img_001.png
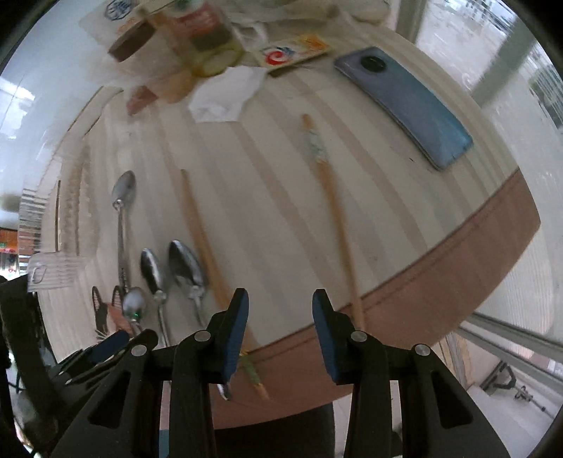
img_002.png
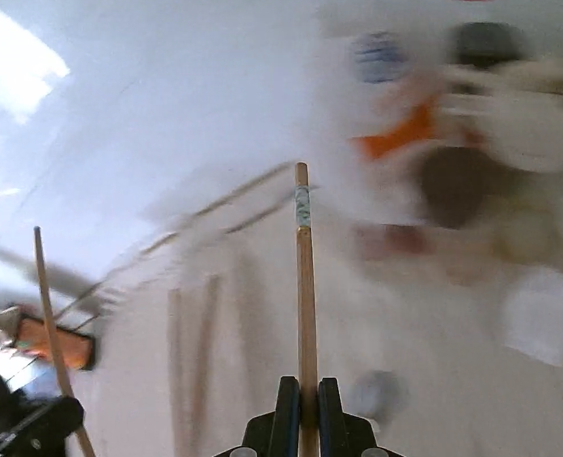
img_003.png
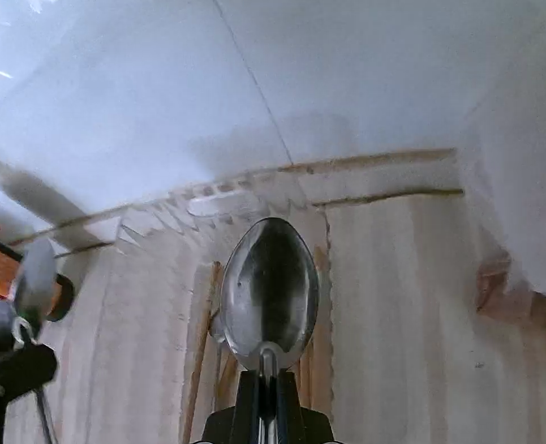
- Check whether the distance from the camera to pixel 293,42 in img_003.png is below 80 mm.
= no
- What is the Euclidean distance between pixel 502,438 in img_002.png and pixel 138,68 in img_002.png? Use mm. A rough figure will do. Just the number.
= 414
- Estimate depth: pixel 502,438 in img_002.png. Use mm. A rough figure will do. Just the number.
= 187
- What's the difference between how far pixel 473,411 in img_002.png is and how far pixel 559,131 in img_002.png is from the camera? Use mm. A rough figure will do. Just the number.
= 75
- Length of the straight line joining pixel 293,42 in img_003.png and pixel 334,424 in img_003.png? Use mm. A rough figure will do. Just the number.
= 267
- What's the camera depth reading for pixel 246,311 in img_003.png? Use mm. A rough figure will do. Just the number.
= 113
